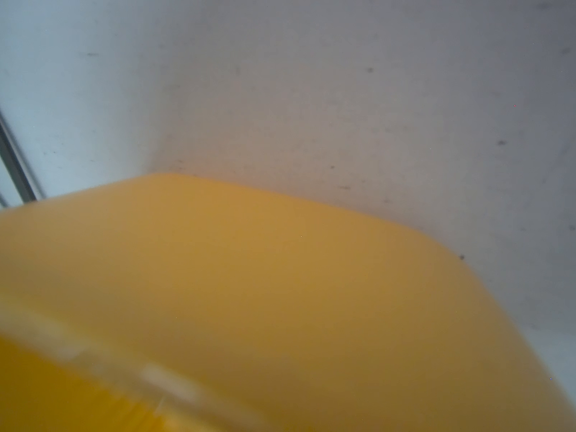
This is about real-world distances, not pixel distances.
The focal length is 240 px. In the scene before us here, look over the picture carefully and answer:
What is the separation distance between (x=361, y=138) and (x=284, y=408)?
0.204ft

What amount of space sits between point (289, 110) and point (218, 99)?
0.078 ft

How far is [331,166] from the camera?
75 millimetres

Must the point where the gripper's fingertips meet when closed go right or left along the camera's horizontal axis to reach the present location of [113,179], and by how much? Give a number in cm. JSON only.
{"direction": "left", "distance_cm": 7.6}

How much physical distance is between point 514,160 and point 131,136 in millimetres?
123

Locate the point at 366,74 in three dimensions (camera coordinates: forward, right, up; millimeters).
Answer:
(63, 21, 35)

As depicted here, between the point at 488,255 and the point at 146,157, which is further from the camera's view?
the point at 146,157

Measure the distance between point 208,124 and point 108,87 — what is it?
4.1 cm

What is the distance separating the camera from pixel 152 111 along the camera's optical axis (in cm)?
8.6

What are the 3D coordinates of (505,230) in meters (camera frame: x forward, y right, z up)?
(0.068, 0.061, -0.004)

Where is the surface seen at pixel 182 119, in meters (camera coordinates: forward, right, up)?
(0.084, -0.036, 0.031)

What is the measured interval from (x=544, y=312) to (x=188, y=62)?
13.1 centimetres

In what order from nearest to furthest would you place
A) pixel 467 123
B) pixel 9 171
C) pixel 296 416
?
1. pixel 296 416
2. pixel 467 123
3. pixel 9 171

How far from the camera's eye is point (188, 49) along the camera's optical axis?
0.07m

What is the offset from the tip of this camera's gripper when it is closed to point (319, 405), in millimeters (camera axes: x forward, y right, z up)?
(-63, 3, 27)

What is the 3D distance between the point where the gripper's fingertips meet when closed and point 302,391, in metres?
0.07

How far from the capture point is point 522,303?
0.07 meters

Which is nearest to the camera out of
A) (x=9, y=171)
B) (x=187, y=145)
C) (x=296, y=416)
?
(x=296, y=416)

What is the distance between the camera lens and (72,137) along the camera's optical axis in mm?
102

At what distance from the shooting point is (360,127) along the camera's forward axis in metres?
0.07

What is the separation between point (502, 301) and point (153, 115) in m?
0.13

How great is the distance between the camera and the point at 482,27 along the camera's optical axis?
5.4 centimetres

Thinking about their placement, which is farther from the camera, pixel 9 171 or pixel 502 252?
pixel 9 171

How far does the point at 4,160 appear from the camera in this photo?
115 millimetres

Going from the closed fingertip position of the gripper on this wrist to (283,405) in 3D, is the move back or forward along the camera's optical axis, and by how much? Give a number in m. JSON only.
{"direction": "back", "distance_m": 0.063}

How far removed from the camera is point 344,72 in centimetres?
6.4

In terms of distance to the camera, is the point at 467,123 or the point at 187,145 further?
the point at 187,145
